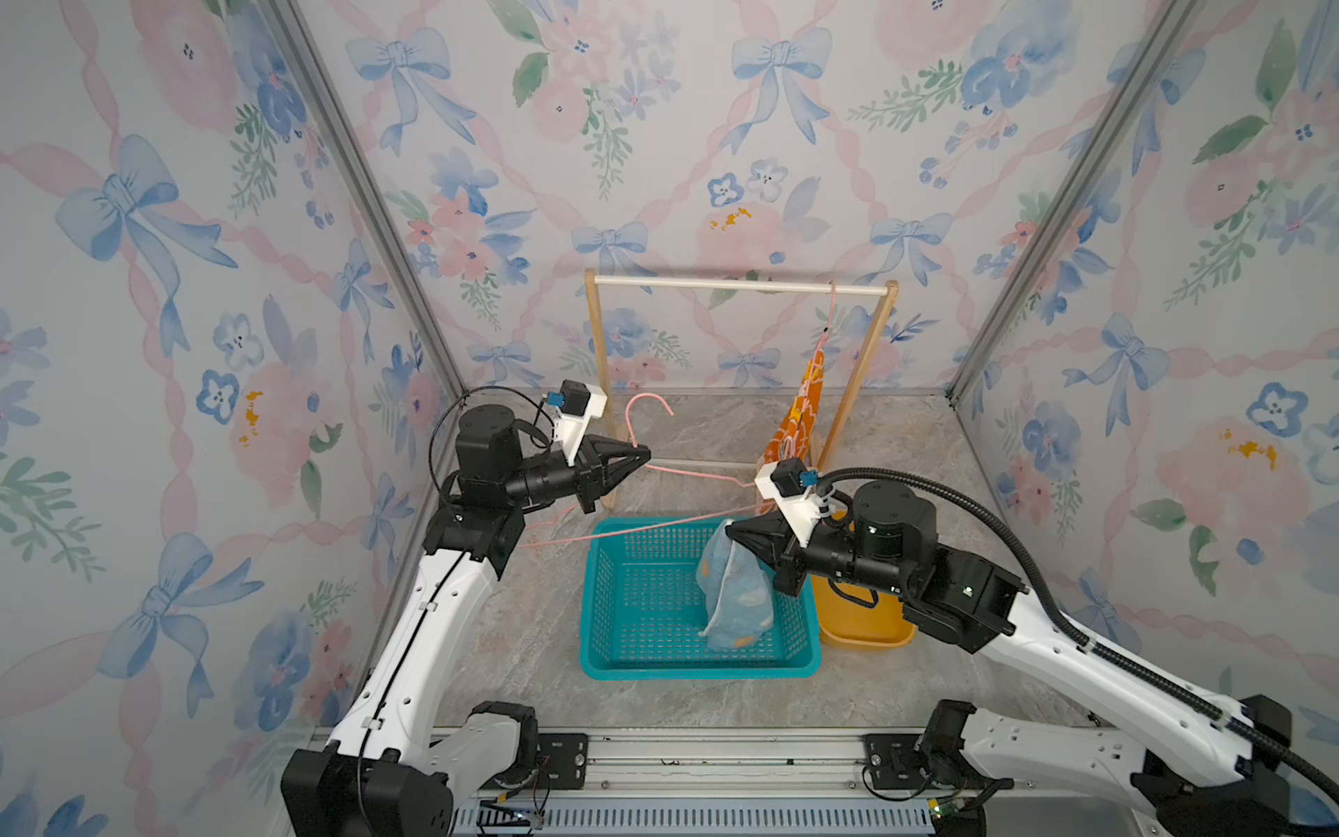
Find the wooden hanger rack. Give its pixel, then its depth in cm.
(597, 307), 78.0 cm
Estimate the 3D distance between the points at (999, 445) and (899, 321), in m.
0.341
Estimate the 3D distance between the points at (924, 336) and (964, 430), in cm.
25.4
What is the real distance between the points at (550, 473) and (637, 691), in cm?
42.8
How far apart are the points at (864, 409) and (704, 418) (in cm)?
37.7
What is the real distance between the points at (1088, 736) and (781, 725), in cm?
38.9
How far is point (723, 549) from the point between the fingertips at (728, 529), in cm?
3.8
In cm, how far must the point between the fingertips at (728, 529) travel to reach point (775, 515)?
6.6
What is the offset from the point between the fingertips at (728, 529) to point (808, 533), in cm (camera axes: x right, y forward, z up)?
8.0, -6.9, 0.7
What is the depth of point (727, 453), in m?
1.125
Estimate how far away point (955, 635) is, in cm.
47.1
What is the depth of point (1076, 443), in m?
0.899
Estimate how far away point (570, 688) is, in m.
0.824
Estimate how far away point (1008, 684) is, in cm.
83.2
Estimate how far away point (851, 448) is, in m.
1.134
